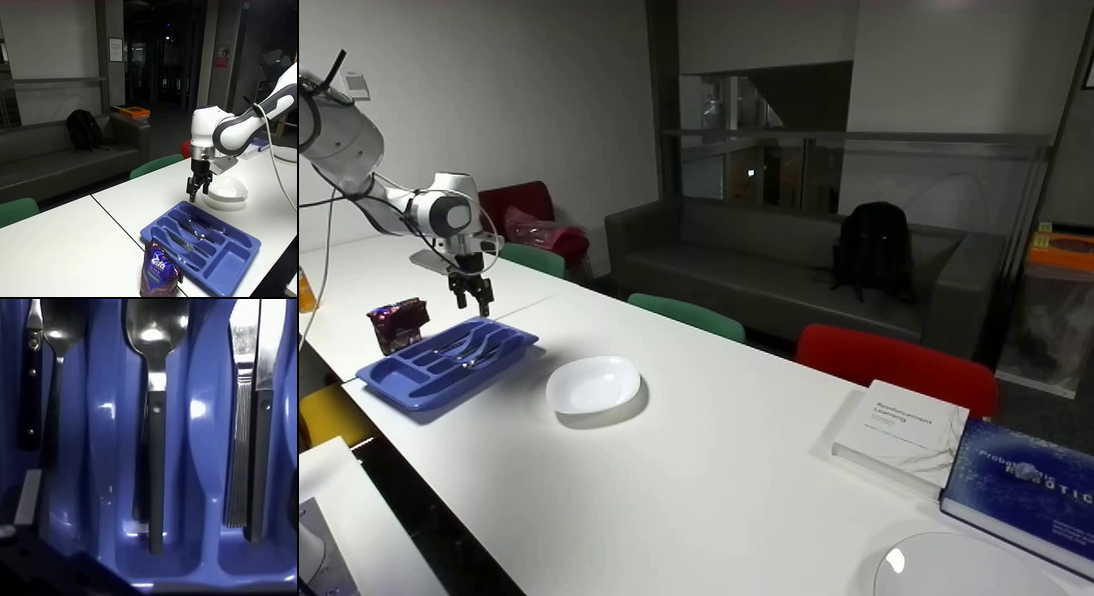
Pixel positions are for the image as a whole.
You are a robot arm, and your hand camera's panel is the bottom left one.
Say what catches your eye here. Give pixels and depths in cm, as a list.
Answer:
- slimmer teaspoon (63, 318): 26.9 cm
- black-handled teaspoon (34, 333): 26.7 cm

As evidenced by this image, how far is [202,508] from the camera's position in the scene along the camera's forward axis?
294mm

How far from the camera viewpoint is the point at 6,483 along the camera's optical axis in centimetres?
26.3

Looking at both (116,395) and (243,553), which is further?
(243,553)

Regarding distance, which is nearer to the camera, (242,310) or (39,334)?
(39,334)

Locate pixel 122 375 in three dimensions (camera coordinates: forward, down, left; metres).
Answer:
(0.294, -0.048, 0.018)

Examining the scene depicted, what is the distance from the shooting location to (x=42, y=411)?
288mm

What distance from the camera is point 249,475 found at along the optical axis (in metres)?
0.33

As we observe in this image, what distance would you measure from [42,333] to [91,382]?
0.04 meters

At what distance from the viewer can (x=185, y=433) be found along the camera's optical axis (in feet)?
1.02

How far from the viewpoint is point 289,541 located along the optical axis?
0.33 metres

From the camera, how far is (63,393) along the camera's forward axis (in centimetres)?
28.8

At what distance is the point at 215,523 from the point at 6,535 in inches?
8.02

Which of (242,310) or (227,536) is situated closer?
(242,310)

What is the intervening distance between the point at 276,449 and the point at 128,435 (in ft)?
0.35

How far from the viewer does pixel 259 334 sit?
0.30m

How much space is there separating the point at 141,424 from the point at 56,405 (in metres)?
0.06

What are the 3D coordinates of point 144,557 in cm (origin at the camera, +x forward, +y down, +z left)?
(31.2, 7.6, 0.4)
